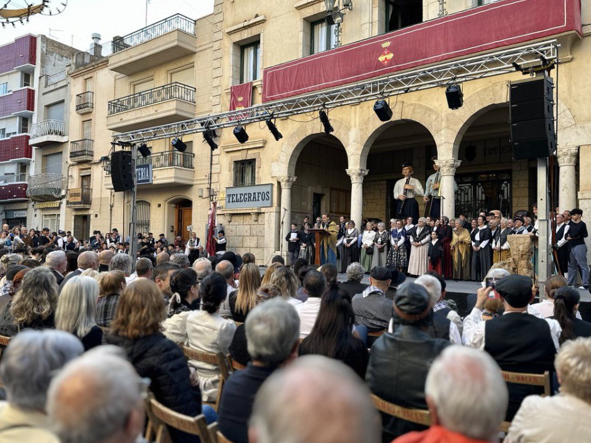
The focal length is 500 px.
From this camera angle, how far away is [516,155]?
7.58 m

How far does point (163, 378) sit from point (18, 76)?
31.6 meters

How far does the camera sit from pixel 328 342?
3.09 meters

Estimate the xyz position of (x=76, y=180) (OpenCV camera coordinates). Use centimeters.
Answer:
(-1041, -192, 2315)

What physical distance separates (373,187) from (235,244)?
575 cm

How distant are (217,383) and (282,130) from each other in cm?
1195

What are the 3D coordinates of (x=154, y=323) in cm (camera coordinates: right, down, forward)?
(-86, 62, 300)

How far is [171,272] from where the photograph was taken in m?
5.36

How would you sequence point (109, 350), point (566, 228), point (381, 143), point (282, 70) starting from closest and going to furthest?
point (109, 350) < point (566, 228) < point (282, 70) < point (381, 143)

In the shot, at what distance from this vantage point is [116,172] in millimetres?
12760

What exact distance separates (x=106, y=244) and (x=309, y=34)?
924cm

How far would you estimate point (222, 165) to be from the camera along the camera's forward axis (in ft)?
54.4

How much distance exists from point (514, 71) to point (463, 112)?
308 centimetres

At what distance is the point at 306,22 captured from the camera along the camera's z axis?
585 inches

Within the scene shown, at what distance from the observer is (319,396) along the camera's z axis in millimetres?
971

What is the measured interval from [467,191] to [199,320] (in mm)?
14007

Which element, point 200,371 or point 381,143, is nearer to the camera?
point 200,371

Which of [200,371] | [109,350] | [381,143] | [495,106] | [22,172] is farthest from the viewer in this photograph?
[22,172]

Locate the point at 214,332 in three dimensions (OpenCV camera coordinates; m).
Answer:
(-0.62, 0.84, 3.76)

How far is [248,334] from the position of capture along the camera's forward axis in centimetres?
239

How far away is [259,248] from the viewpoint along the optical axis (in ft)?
50.4

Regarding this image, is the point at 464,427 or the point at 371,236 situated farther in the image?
the point at 371,236
